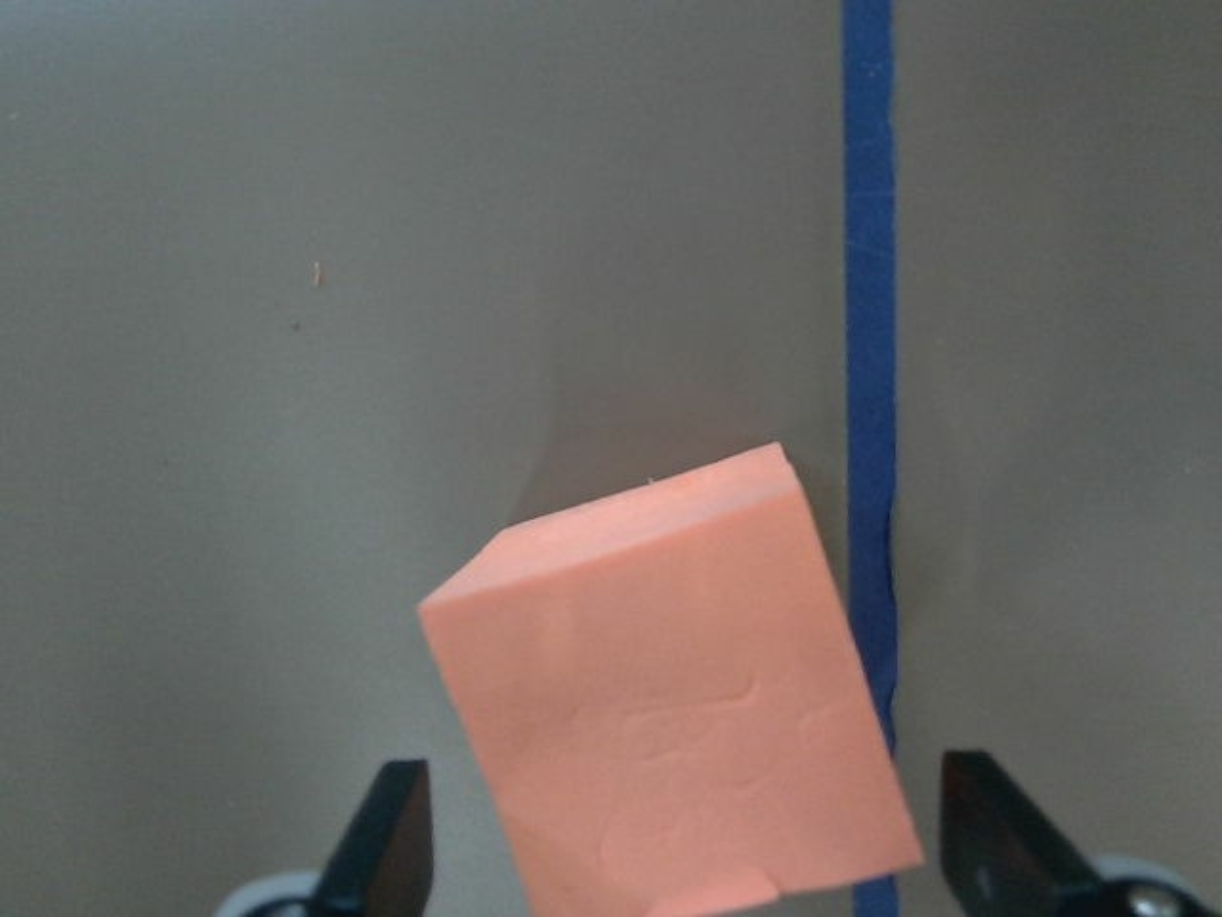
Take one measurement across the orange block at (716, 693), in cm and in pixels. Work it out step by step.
Real span ≈ 6.0 cm
Edges: (483, 769), (854, 650)
Span in pixels = sqrt((854 - 483)^2 + (769 - 650)^2) = 390 px
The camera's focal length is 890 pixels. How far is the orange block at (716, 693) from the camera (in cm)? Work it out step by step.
Distance from the camera = focal length * real span / span in pixels = 890 * 6.0 / 390 = 13.7 cm
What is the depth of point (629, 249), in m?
0.184
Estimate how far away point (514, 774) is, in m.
0.138
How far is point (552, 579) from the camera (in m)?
0.133
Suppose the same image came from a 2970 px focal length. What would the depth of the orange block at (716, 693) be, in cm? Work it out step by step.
Distance from the camera = focal length * real span / span in pixels = 2970 * 6.0 / 390 = 45.7 cm
